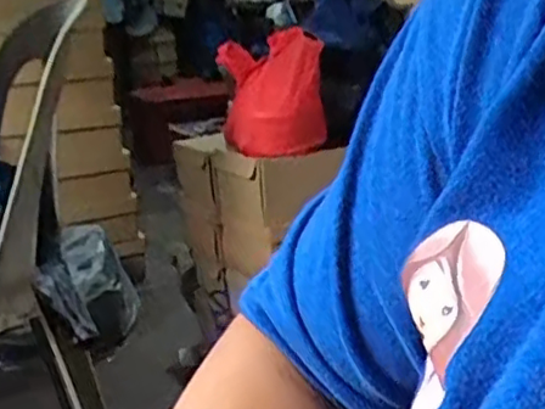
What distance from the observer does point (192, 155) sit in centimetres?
128.8

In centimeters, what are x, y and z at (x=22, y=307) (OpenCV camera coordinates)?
(-32.4, 13.4, 98.9)

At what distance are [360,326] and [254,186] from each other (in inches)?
32.96

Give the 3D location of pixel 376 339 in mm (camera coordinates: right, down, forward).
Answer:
(38, 49, 272)

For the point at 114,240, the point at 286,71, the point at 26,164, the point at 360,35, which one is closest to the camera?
the point at 26,164

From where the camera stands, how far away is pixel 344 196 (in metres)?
0.273

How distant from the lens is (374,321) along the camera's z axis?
0.268 m

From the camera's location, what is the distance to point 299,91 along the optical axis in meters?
1.108

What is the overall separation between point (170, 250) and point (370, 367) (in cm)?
199.6

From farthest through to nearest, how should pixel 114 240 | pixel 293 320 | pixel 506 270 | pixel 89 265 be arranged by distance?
pixel 114 240 → pixel 89 265 → pixel 293 320 → pixel 506 270

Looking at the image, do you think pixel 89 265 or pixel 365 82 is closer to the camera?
pixel 365 82

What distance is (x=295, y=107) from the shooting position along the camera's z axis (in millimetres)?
1107

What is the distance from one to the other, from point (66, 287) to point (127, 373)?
703 millimetres

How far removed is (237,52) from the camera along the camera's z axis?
120.3 centimetres

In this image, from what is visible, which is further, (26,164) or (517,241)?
(26,164)

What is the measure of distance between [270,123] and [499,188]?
91.3 centimetres

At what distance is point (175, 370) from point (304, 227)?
1367mm

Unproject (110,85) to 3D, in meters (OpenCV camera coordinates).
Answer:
(-0.461, -0.338, 2.154)

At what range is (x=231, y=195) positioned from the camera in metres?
1.145

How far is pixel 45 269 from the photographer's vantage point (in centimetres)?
103.2

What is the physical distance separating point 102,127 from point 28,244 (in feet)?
3.614

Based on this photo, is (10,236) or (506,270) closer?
(506,270)

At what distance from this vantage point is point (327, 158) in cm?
120.5
